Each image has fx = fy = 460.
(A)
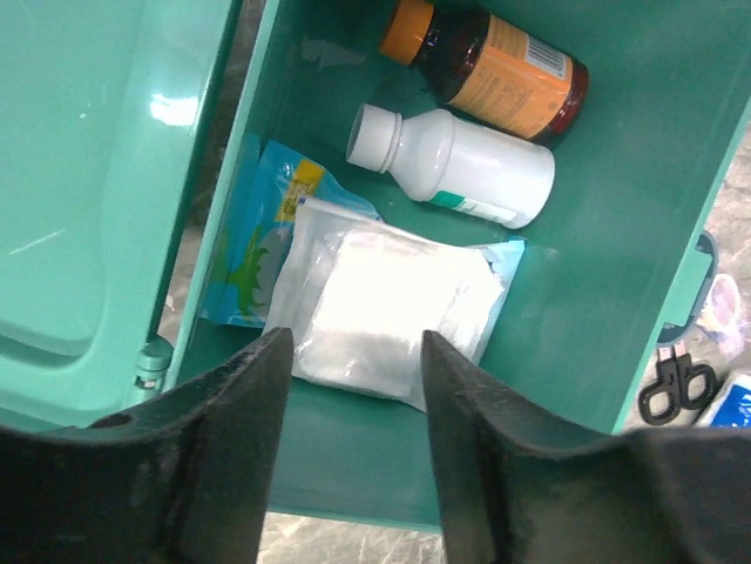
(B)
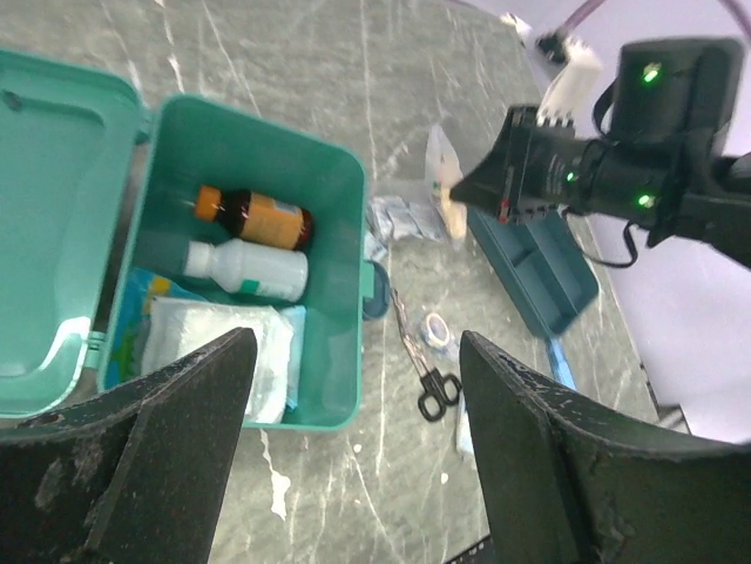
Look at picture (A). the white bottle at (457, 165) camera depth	21.4 cm.
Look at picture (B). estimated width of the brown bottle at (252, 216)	4.2 cm.
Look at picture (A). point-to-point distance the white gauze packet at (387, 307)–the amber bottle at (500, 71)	12.1 cm.
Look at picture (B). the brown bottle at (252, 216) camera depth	39.5 cm.
